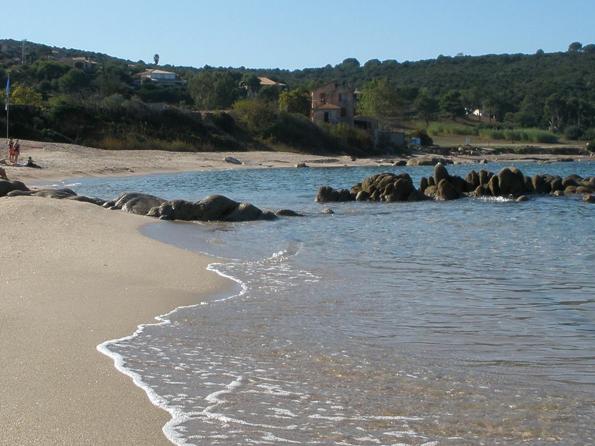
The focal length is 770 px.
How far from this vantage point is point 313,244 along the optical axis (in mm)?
14523

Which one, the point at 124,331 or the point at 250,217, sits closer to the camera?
the point at 124,331

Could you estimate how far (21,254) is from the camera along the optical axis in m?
10.4

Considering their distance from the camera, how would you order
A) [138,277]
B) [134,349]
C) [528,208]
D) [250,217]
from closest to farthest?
[134,349], [138,277], [250,217], [528,208]

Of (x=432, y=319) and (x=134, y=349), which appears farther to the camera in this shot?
(x=432, y=319)

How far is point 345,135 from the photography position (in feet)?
251

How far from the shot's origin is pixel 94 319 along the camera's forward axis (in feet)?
23.6

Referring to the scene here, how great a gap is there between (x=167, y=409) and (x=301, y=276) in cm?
592

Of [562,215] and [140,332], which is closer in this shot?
[140,332]

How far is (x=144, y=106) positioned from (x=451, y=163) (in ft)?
86.0

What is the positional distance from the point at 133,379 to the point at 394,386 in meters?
1.81

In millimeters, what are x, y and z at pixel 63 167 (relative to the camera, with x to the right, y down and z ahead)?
(-11369, -2674, 36611)

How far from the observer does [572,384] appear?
18.3 ft

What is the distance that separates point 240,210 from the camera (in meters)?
19.1

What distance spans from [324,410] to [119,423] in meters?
1.31

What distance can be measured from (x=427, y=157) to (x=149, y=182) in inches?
1414

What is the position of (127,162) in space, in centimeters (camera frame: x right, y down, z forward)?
(-980, -346, 4355)

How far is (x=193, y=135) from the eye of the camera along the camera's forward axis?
63.5 meters

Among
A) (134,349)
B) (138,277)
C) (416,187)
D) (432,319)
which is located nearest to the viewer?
(134,349)

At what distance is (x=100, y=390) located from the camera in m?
4.97

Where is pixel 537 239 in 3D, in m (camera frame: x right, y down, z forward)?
(4.69, 0.31, 15.45)

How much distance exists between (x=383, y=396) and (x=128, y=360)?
1.96m

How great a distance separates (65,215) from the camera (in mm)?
14859
